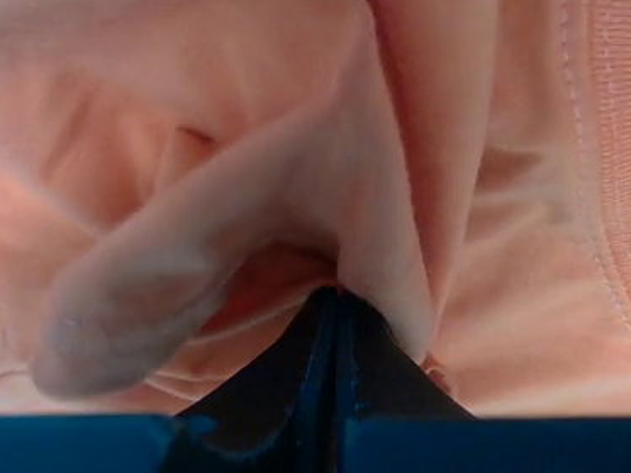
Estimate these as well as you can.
Can you tell how far the cloth @ (161, 2) is from the camera? Report lengths in centimeters. Answer in JSON.

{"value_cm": 11.6}

Farther one, point (574, 246) or point (406, 407)? Answer in JSON.

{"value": "point (574, 246)"}

Find the real distance, not the image one, between the cloth @ (161, 2) and point (228, 222). Report lengths in centimeters. Answer in JSON.

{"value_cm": 4.3}

Can you tell me which is farther away, point (185, 389) or point (553, 222)? Answer in JSON.

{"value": "point (185, 389)"}

Next, the distance between point (462, 241) and point (406, 407). Report lengths in centimeters. Answer in JSON.

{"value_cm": 5.7}

